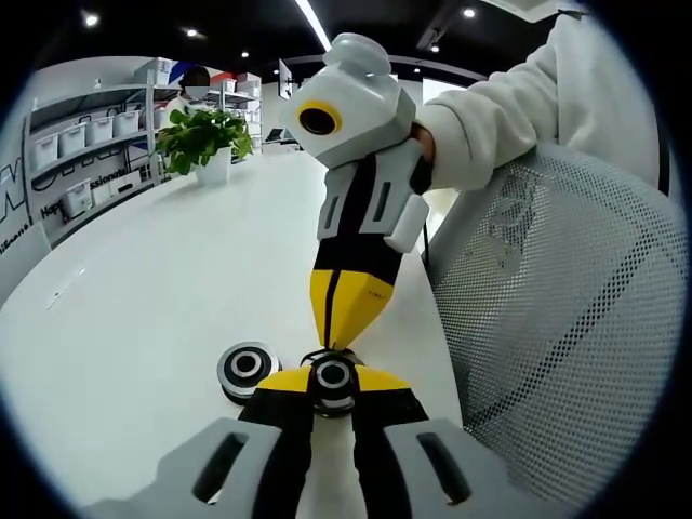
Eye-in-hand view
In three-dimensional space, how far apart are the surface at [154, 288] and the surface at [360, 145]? approx. 27.3 centimeters
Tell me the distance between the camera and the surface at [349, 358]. approx. 13.5 centimeters
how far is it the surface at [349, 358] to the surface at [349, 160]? approx. 13.5 centimeters
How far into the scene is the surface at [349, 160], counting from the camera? approx. 15.3 centimeters
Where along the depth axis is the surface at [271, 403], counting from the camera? approx. 7.0 centimeters
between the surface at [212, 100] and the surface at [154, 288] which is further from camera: the surface at [212, 100]
